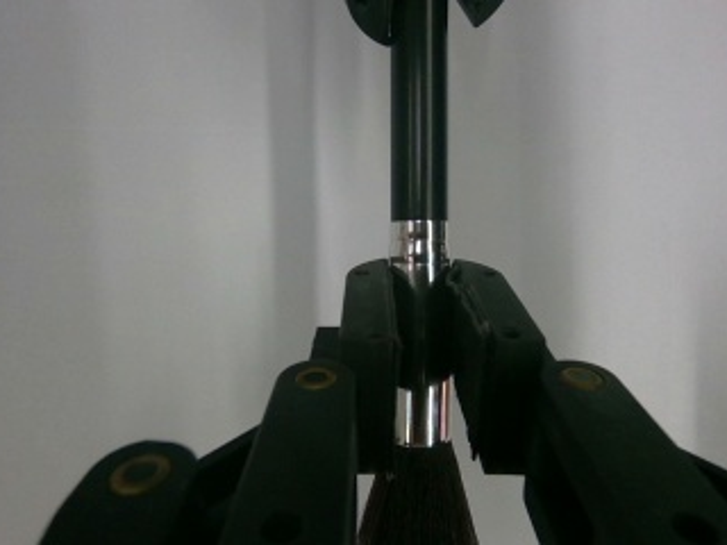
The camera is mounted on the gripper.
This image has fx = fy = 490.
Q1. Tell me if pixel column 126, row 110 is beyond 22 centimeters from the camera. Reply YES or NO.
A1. NO

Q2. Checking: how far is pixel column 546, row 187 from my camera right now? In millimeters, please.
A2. The depth is 164 millimeters.

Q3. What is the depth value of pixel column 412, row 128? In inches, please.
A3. That's 3.5 inches.

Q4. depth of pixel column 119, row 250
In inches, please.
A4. It's 5.6 inches away.

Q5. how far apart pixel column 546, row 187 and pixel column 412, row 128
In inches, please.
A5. I get 3.6 inches.

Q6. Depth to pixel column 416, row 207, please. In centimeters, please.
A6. Its depth is about 9.1 centimeters.

